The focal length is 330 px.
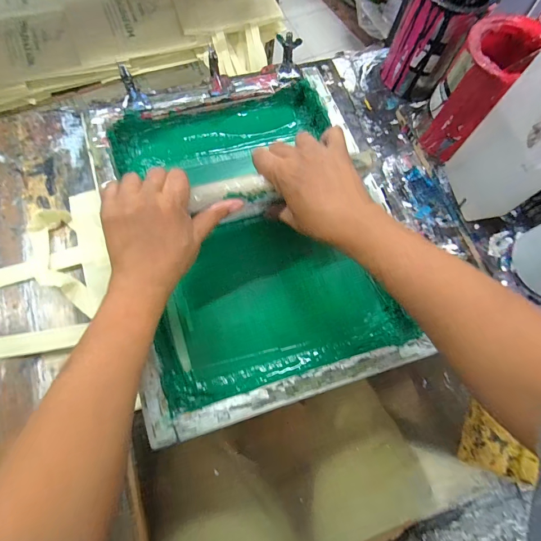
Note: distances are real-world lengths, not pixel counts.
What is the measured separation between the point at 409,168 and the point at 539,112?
190 mm

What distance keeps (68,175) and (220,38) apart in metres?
0.777

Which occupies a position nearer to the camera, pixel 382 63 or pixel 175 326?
pixel 175 326

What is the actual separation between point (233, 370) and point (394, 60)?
1.756 feet

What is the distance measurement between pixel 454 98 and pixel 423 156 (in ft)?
0.321

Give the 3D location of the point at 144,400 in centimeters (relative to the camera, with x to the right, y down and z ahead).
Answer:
(-13.1, 13.5, 34.6)

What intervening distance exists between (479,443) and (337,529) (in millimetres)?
254

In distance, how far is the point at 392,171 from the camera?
510 millimetres

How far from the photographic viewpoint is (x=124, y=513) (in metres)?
0.348

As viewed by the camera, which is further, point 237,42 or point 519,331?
point 237,42

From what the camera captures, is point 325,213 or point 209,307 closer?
point 325,213

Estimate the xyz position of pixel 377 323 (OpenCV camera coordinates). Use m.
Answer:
(0.138, 0.068, 0.426)

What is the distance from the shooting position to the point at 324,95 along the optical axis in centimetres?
49.8

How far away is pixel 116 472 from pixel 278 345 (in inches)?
8.18

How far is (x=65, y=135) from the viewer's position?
1.644 ft

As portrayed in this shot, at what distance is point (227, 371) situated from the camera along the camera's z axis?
1.307ft

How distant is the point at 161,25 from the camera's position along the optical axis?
95.5cm

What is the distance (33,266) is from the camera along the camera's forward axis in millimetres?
423

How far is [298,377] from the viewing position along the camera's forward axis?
36.6 cm

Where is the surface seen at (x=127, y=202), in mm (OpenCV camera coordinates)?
(-136, -64, 315)

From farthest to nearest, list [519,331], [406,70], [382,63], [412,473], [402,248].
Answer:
[382,63] > [406,70] > [412,473] > [402,248] > [519,331]

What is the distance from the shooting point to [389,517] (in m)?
0.445

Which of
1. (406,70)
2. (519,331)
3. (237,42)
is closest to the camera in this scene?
(519,331)
